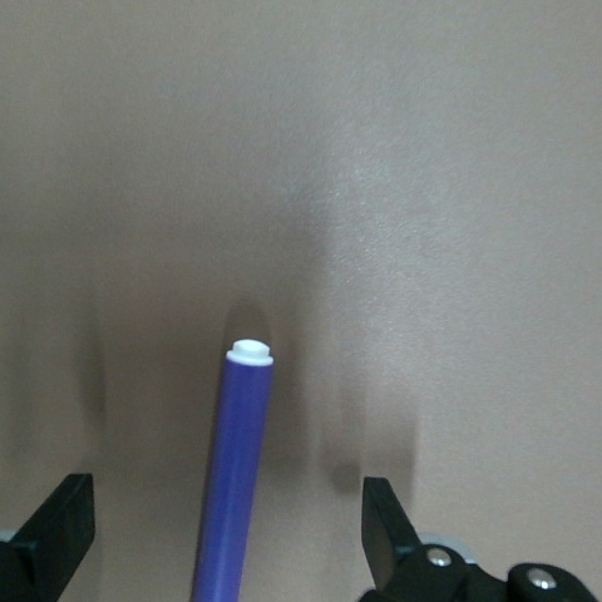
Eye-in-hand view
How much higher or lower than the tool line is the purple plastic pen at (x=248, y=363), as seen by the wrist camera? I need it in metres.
up by 0.046 metres
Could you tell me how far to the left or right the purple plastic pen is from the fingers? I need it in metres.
right by 0.007 metres
